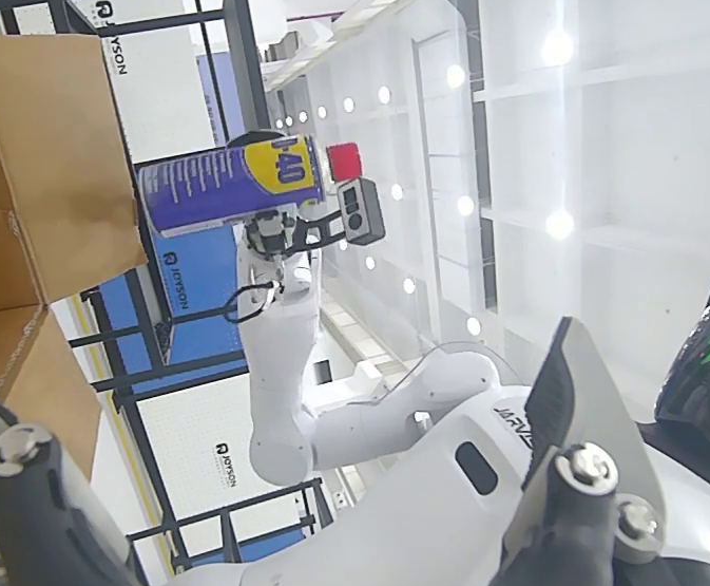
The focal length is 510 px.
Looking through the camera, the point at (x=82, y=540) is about 7.2 cm away.
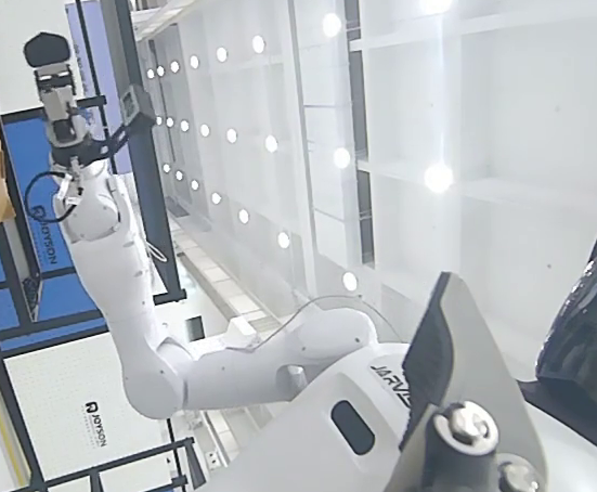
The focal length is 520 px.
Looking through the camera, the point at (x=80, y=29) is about 277.7 cm away.
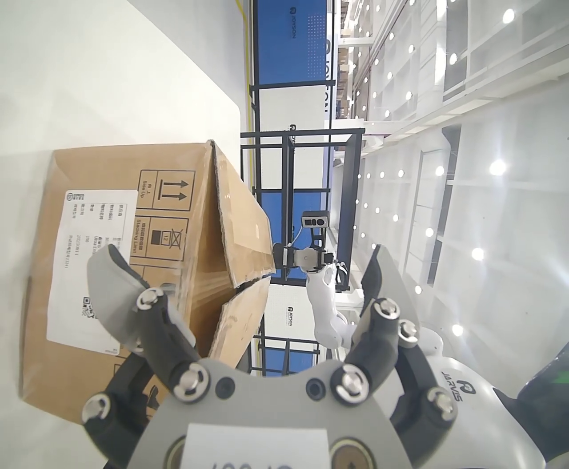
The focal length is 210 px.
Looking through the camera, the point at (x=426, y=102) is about 418.1 cm away.
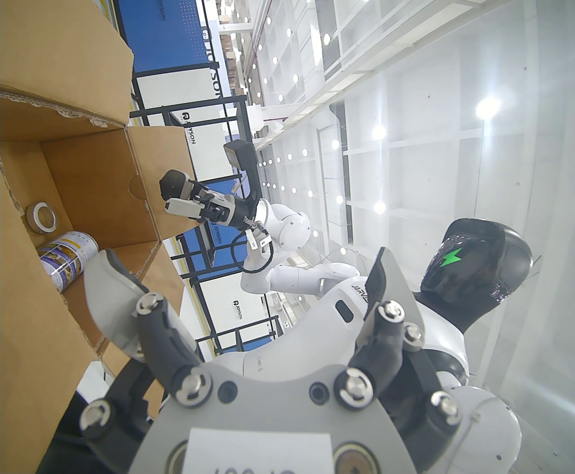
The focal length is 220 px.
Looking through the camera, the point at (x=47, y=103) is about 17.6 cm away.
